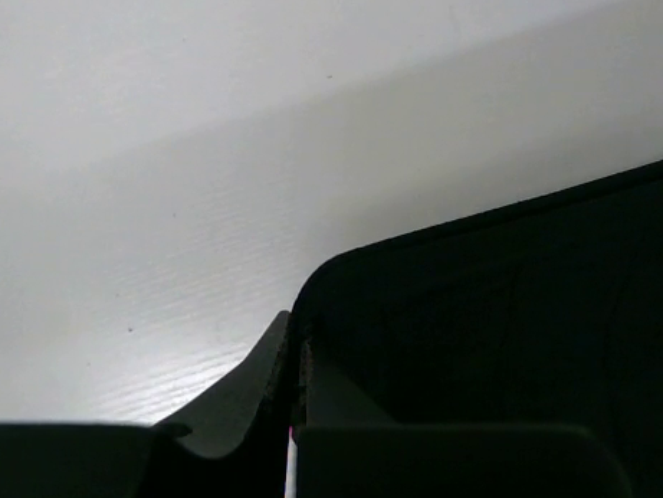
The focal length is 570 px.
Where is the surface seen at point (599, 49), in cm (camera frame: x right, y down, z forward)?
(13.5, -10.0, 28.7)

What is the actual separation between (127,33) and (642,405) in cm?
31.2

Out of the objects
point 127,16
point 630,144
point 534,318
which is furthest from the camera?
point 127,16

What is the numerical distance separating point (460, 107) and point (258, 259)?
0.420ft

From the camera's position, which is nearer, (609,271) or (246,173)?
(609,271)

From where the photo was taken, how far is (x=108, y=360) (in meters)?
0.283

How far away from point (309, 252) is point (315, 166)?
0.044 m

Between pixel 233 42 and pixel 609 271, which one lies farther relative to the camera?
pixel 233 42

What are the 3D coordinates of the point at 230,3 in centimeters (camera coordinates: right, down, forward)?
(-5.4, -13.0, 30.0)

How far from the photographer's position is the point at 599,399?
24.7cm

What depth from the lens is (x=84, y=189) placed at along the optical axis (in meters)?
0.293

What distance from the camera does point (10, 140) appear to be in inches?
11.75

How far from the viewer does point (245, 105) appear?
293 millimetres

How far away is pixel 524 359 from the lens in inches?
9.51

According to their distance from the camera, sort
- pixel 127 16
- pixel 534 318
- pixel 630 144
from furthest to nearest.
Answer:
1. pixel 127 16
2. pixel 630 144
3. pixel 534 318

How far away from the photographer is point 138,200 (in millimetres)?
291

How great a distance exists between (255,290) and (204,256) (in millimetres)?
31

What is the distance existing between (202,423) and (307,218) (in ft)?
0.695

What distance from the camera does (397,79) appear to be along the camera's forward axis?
0.954 ft

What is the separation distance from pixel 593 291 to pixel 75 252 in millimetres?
250

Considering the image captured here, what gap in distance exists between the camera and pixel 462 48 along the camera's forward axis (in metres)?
0.291

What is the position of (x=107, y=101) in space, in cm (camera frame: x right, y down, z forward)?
(-11.9, -7.8, 29.8)
